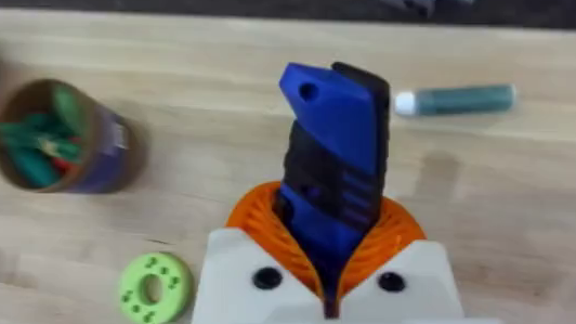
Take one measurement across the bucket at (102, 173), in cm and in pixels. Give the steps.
Actual span ~ 12.6 cm
Edge pixels: (65, 82), (65, 191)
Span in the image = 191 - 82 = 109 px
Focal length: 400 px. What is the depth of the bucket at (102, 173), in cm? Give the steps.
Distance from the camera = focal length * actual span / span in the image = 400 * 12.6 / 109 = 46.2 cm
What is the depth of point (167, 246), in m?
0.520
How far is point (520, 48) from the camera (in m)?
0.493
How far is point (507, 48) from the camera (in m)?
0.495
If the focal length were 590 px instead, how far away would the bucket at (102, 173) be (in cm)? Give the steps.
Distance from the camera = focal length * actual span / span in the image = 590 * 12.6 / 109 = 68.2 cm
